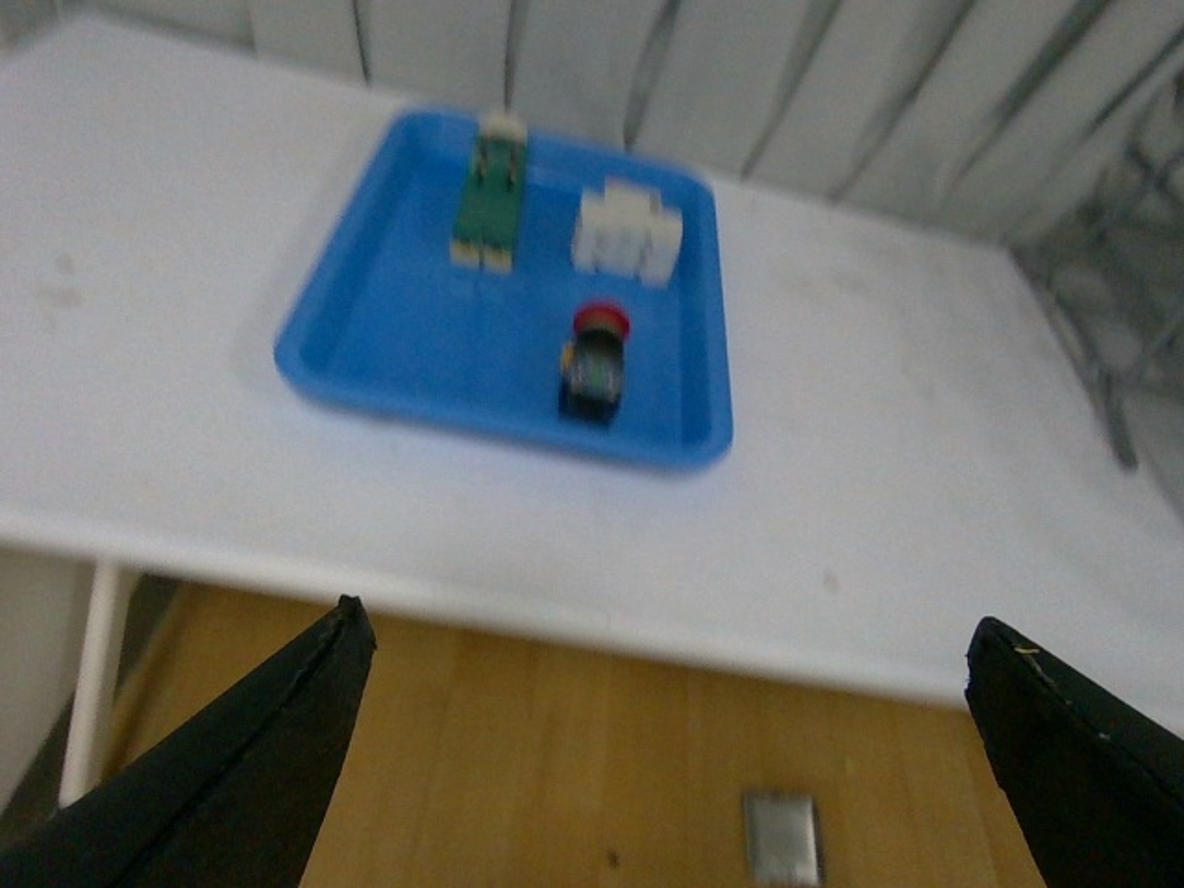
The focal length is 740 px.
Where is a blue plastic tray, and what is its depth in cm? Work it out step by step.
Position in the image: (396, 332)
Edge pixels: (329, 247), (721, 321)
Size in the image = sqrt((721 - 329)^2 + (321 - 247)^2) = 399 px
Actual size: about 25.9 cm
Distance = focal length * actual size / size in the image = 740 * 25.9 / 399 = 48.0 cm
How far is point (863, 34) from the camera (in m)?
0.57
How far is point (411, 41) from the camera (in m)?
0.62
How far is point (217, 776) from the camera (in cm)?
6.8
